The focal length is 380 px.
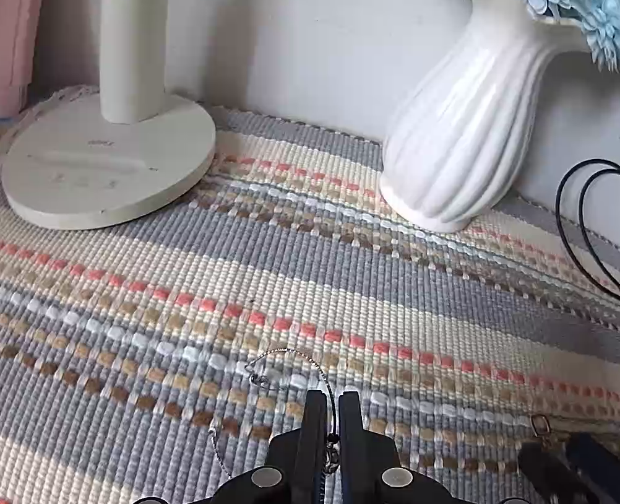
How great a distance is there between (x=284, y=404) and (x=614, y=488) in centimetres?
17.9

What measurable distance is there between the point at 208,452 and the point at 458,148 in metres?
0.201

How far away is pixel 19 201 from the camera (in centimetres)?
18.2

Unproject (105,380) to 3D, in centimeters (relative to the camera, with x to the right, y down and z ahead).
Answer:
(-9.1, 5.3, 14.3)

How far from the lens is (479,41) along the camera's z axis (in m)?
0.174

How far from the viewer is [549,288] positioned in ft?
0.831

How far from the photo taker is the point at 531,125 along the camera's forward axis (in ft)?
0.649

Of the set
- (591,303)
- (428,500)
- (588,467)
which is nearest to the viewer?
(428,500)

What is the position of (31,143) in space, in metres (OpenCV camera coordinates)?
(-0.203, -0.086, 0.217)

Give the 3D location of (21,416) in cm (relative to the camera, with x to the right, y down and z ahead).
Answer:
(-12.8, 6.5, 12.0)

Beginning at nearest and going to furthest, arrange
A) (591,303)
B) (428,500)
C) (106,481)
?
1. (428,500)
2. (106,481)
3. (591,303)

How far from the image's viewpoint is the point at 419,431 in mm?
159

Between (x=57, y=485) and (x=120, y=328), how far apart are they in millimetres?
78

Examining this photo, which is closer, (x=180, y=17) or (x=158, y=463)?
(x=158, y=463)

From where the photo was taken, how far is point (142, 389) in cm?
14.6

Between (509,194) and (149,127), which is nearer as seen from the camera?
(149,127)

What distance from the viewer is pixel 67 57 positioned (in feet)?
0.948

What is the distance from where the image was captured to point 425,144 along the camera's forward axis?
0.214m

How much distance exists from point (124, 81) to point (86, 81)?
133 mm

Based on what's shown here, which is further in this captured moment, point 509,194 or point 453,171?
point 509,194

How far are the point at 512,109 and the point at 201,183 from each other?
19.5 cm

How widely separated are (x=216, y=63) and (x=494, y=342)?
30.7 centimetres

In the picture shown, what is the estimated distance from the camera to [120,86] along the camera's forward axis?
228 mm
